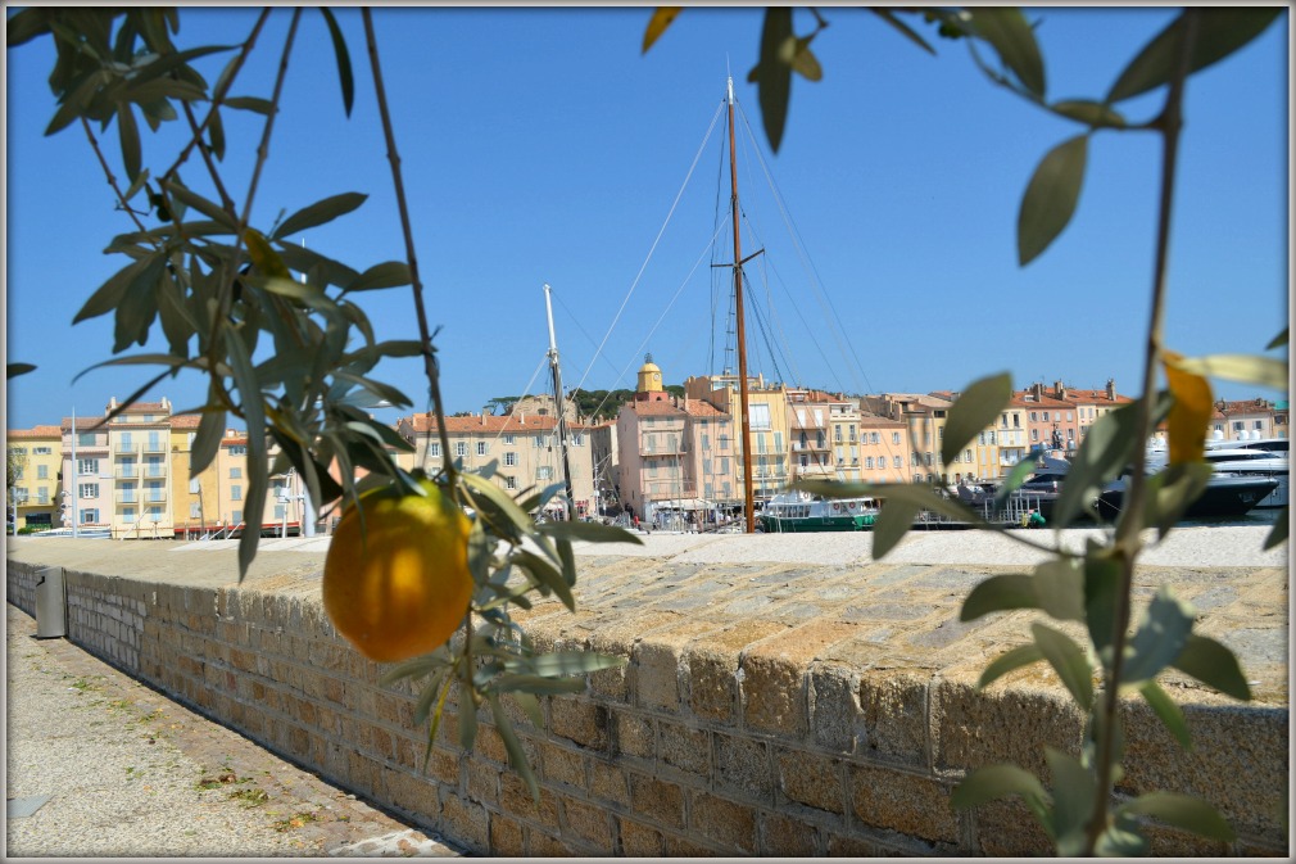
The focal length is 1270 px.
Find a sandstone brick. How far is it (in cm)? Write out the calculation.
Pixel: (903, 804)
Endpoints: (851, 781), (956, 826)
Size in the image = sqrt((956 - 851)^2 + (826 - 781)^2) = 114 px
True size: about 22.0 cm
Distance = focal length * true size / size in the image = 1270 * 22.0 / 114 = 245.1 cm
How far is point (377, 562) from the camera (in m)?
1.268
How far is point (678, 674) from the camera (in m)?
2.893
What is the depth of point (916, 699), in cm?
236.8
